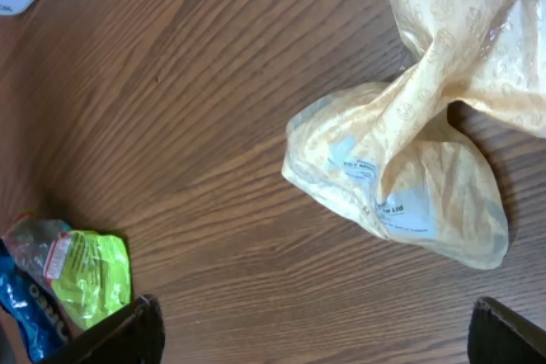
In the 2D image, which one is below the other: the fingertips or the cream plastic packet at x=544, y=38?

In the 2D image, the fingertips are below the cream plastic packet at x=544, y=38.

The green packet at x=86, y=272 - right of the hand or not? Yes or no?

no

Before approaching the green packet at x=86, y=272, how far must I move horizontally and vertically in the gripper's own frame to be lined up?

It's 23.3cm left and 19.6cm down.

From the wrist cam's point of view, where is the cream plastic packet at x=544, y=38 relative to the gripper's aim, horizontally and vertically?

Just 9.0cm right and 5.2cm up.

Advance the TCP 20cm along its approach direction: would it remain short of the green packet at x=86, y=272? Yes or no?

yes

